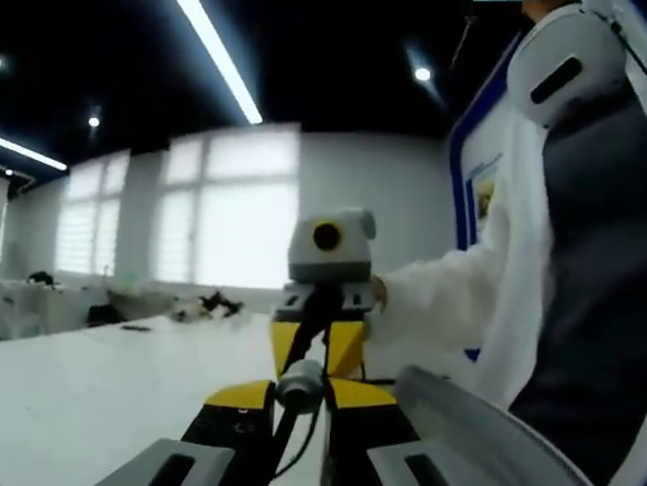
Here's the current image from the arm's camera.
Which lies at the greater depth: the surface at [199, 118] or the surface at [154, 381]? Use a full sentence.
Of the surface at [199, 118] and the surface at [154, 381], the one sitting further away is the surface at [199, 118].
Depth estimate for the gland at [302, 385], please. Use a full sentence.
The gland at [302, 385] is at a depth of 10.6 cm.
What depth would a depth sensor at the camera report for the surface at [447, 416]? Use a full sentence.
The surface at [447, 416] appears at a camera distance of 20.5 cm.
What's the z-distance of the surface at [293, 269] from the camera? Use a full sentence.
From the viewpoint of this photo, the surface at [293, 269] is 24.4 cm away.
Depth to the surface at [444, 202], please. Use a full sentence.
From the lens, the surface at [444, 202] is about 258.4 cm away.
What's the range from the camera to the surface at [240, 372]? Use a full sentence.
From the look of it, the surface at [240, 372] is 77.3 cm from the camera.
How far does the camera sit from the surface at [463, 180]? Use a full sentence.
The depth of the surface at [463, 180] is 231.4 cm.
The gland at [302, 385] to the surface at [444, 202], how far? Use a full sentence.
Taking depth into account, the gland at [302, 385] and the surface at [444, 202] are 283.0 cm apart.
